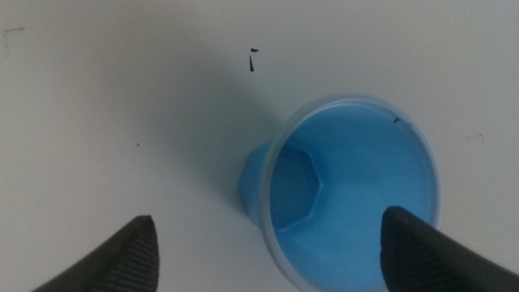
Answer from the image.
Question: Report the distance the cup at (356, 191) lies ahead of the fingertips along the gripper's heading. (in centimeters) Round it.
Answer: 6 centimeters.

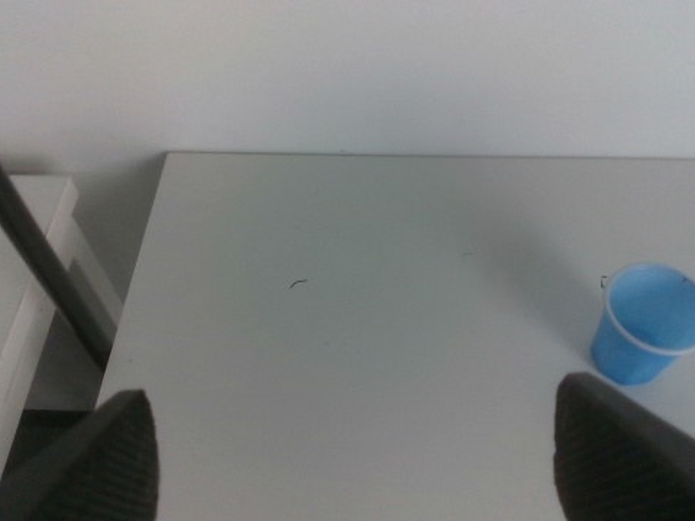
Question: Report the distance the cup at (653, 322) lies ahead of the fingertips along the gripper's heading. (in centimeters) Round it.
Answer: 33 centimeters.

